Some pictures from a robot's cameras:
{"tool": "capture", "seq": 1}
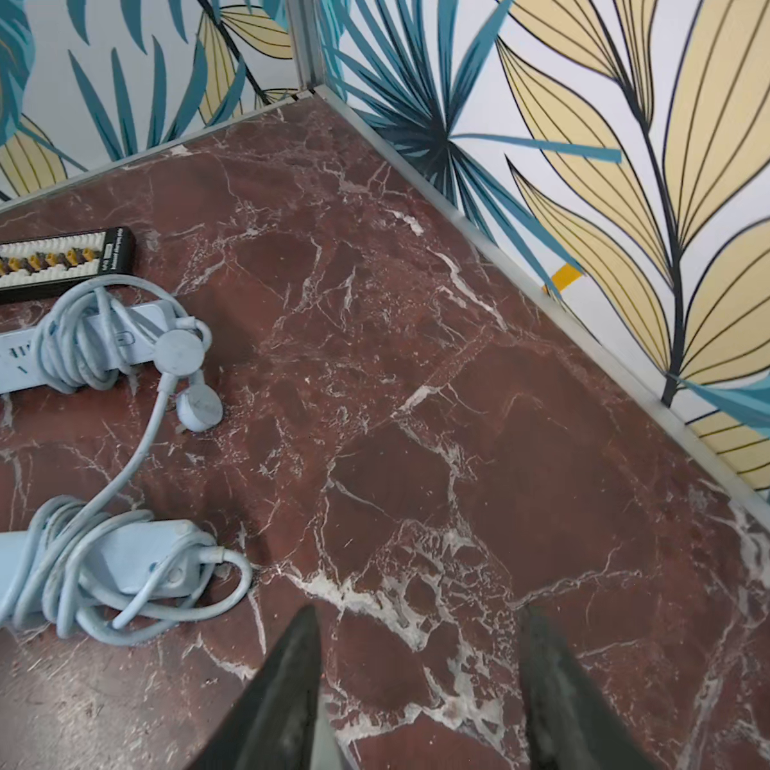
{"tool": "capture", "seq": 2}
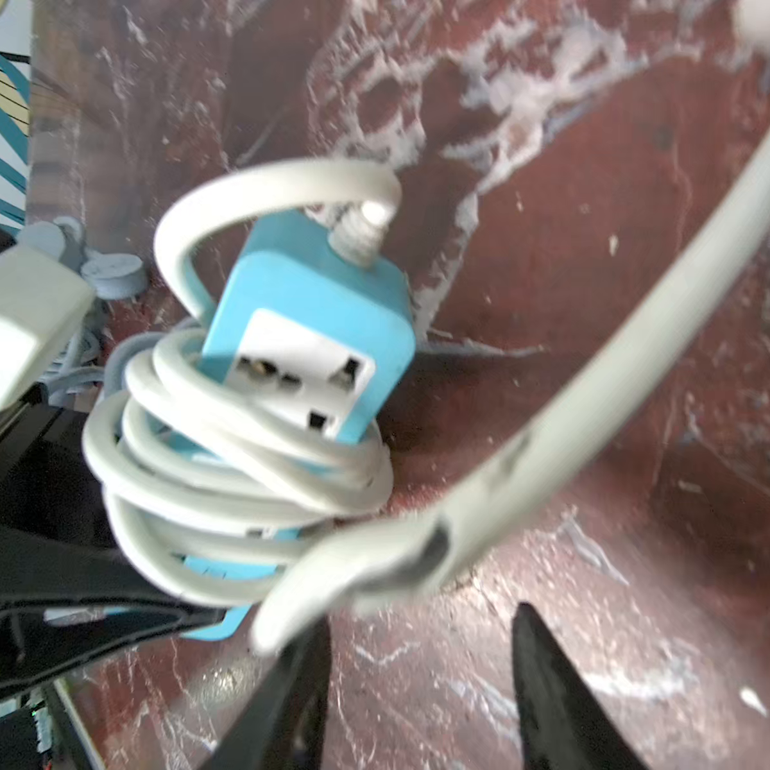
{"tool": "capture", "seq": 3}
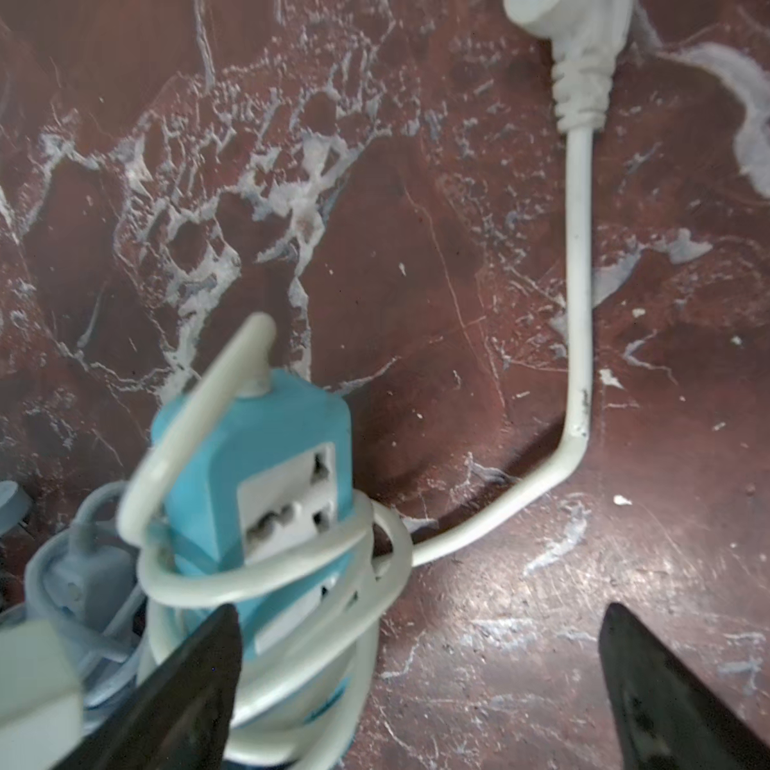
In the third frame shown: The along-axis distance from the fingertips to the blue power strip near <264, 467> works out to 3.5 cm.
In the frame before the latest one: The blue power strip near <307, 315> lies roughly 7.1 cm from the fingertips.
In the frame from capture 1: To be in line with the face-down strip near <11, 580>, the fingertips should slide 25.0 cm to the left.
